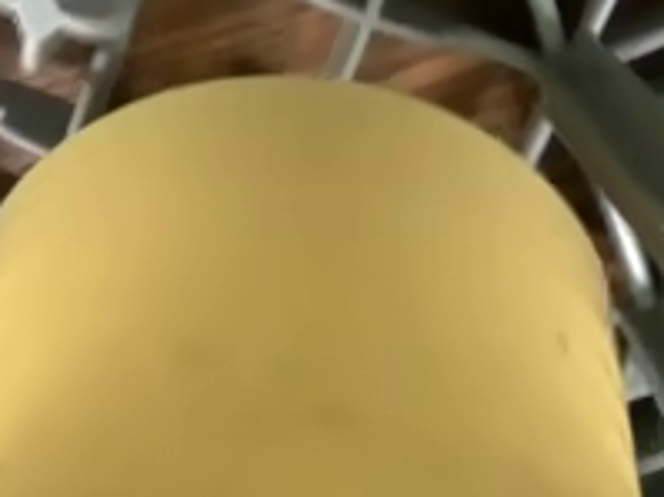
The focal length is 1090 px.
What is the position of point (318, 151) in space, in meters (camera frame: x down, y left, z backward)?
(-0.009, 0.001, -0.105)

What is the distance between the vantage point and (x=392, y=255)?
0.322ft

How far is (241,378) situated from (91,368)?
0.044ft

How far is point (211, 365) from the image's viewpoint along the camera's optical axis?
0.088 metres

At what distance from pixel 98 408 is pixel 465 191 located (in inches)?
1.67

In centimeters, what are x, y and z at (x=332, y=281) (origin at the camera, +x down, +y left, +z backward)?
(0.3, 0.0, -9.5)

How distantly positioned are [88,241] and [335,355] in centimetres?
2.8

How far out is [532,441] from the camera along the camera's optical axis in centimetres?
9.2

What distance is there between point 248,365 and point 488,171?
0.124 feet

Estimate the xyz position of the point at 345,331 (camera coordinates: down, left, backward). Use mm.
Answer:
(7, -1, -91)

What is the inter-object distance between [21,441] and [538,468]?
4.3 centimetres

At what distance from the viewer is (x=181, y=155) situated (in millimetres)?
106

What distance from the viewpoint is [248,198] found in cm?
10.1

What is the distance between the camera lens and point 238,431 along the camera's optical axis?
0.084 meters

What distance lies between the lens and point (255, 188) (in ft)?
0.333

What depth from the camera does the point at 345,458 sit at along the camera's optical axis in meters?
0.084

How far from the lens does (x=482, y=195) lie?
109 mm
